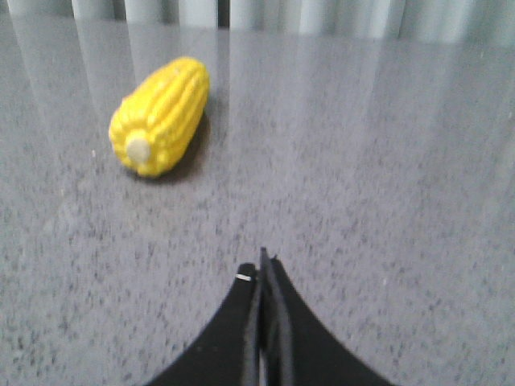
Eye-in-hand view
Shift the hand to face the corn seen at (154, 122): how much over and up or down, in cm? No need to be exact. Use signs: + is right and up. [-6, 2]
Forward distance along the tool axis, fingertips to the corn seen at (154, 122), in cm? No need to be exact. 14
